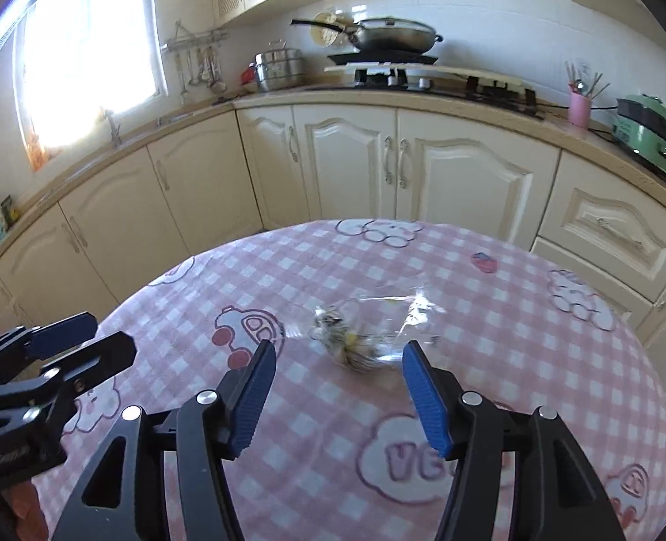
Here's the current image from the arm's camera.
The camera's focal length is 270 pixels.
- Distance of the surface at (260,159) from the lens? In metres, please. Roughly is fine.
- approx. 1.11 metres
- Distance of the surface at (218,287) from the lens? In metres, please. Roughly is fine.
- approx. 0.22 metres
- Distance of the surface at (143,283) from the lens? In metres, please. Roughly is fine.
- approx. 1.03 metres
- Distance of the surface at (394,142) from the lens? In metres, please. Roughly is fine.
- approx. 0.65 metres
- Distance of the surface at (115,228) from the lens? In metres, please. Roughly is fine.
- approx. 0.83 metres
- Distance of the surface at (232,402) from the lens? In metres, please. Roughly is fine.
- approx. 0.07 metres
